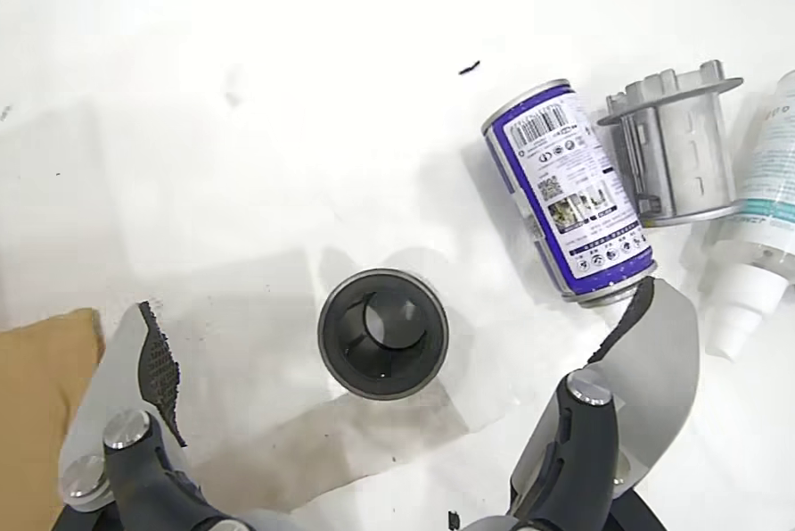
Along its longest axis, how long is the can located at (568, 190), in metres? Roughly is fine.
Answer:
My estimate is 0.09 metres.
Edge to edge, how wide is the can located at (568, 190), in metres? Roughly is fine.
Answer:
0.04 metres
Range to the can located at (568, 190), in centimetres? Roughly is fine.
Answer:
Somewhere near 18 centimetres.
